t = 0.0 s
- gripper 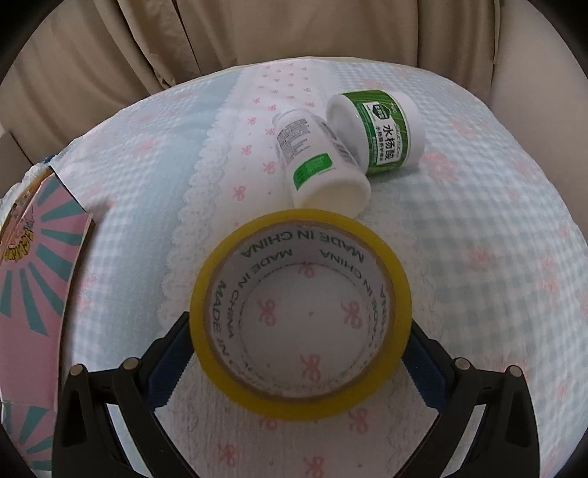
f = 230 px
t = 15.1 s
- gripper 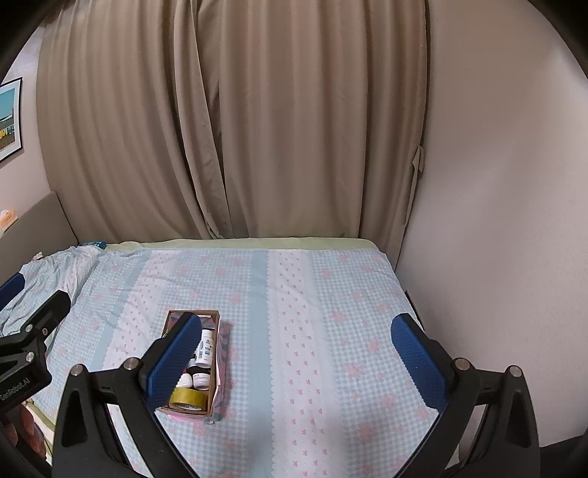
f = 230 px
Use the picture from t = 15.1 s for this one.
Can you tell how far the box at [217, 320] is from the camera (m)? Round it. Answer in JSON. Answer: {"estimate_m": 0.59}
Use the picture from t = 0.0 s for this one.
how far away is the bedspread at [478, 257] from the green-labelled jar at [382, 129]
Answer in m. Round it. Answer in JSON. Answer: {"estimate_m": 0.11}
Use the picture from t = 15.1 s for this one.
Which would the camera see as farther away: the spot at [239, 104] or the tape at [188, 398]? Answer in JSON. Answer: {"estimate": "spot at [239, 104]"}
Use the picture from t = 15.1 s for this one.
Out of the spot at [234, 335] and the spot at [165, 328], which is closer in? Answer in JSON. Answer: {"estimate": "spot at [165, 328]"}
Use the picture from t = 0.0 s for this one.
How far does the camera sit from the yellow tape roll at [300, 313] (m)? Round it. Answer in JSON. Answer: {"estimate_m": 0.12}
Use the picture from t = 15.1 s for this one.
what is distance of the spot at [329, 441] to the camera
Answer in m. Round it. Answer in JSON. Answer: {"estimate_m": 0.39}
